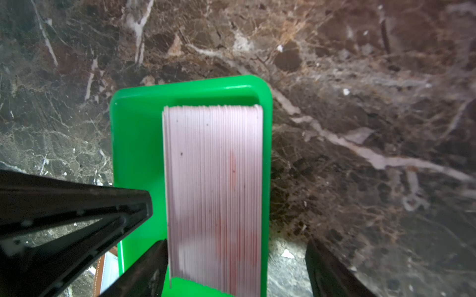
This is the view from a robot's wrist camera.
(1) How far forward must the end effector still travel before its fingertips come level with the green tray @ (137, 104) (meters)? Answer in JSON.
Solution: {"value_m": 0.040}
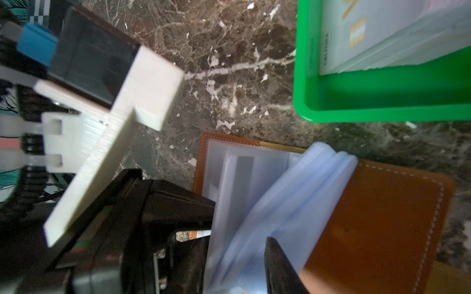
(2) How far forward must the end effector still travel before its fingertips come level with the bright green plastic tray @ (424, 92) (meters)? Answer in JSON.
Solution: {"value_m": 0.031}
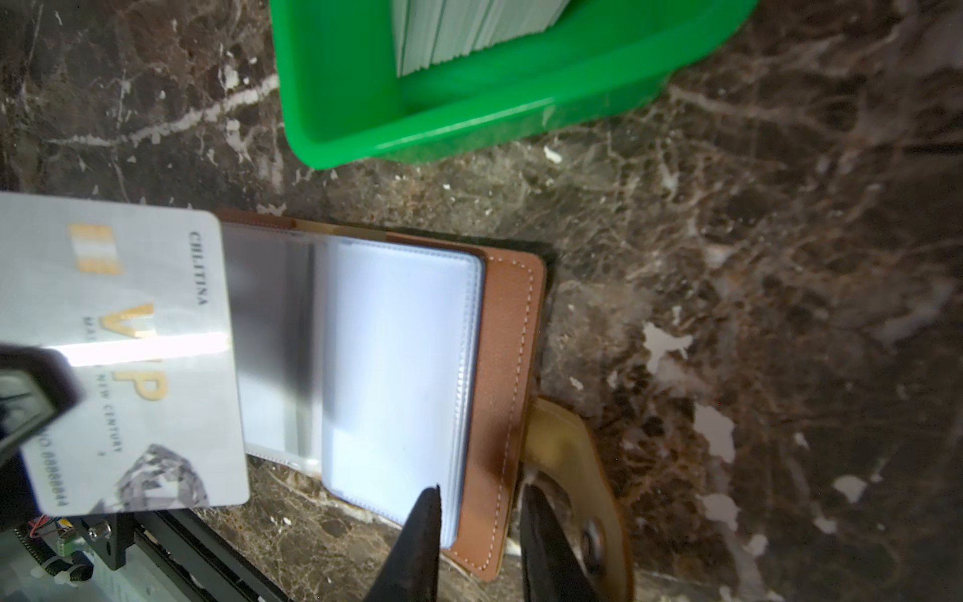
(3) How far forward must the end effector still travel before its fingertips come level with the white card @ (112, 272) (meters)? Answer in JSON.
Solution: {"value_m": 0.018}
